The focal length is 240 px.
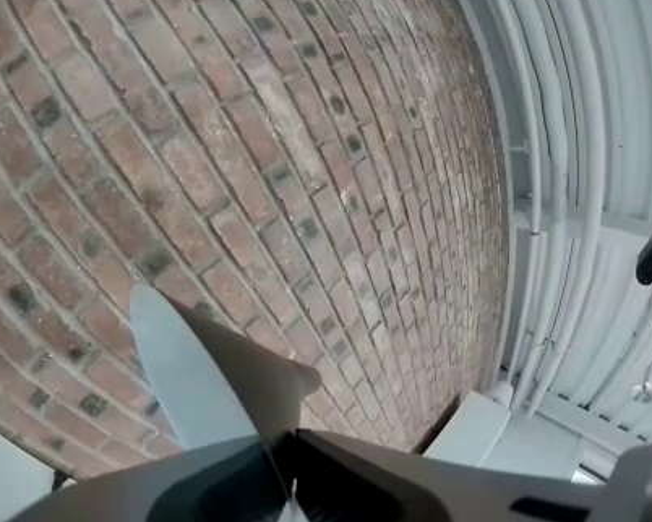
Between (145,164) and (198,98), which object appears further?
(198,98)

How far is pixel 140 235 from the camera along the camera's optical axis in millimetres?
273

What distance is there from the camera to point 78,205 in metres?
0.219

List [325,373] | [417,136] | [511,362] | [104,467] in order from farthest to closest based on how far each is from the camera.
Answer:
[511,362] → [417,136] → [325,373] → [104,467]

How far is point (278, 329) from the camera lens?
1.406 ft

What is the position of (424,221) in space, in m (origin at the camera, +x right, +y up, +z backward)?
(0.265, 0.112, -0.673)

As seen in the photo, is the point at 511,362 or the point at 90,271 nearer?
the point at 90,271

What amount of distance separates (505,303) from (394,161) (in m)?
1.519

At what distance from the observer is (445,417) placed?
1.256 metres

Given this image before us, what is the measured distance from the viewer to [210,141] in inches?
12.56

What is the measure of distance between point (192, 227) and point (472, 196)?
91.8 cm

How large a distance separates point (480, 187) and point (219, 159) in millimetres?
950

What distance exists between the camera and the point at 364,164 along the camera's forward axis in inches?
19.92

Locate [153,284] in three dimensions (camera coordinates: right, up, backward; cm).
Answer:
(-23.6, -2.4, -28.8)

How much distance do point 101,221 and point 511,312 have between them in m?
2.252

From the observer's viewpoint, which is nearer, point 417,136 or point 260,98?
point 260,98

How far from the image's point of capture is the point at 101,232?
240 millimetres

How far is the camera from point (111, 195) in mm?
245

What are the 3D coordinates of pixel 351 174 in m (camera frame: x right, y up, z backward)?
(0.050, 0.169, -0.486)

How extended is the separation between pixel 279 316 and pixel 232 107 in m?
0.348

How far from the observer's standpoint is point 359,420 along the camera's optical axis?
2.156 feet

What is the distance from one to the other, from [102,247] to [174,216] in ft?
0.339

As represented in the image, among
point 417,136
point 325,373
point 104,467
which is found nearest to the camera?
point 104,467
